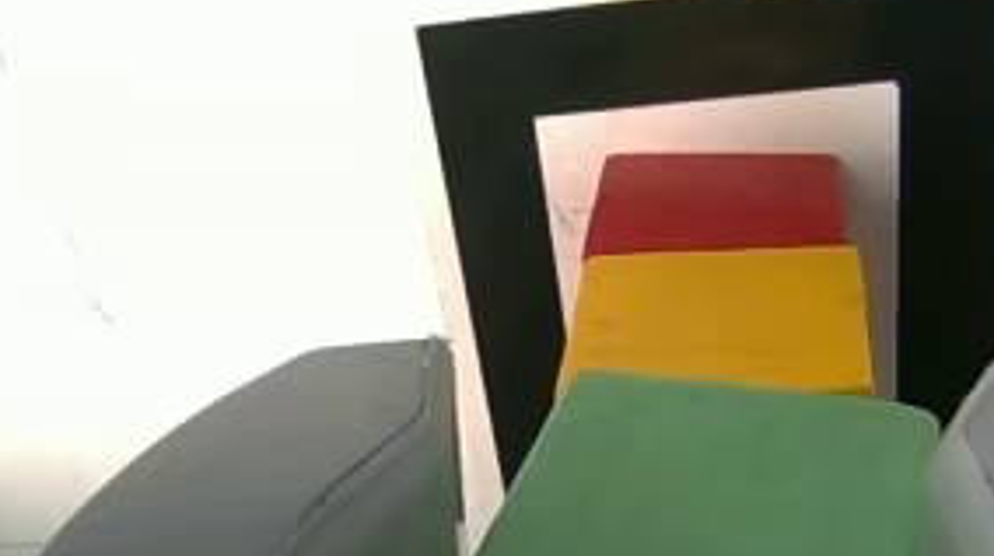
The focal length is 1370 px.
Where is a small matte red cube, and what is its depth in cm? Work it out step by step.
Location: (663, 201)
Opposite edges: (597, 206), (842, 193)
Size in pixels = sqrt((842 - 597)^2 + (206 - 193)^2) = 245 px
True size: about 3.9 cm
Distance from the camera = focal length * true size / size in pixels = 1370 * 3.9 / 245 = 21.8 cm
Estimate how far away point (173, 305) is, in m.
0.277
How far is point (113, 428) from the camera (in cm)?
29.9
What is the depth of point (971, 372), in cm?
25.3
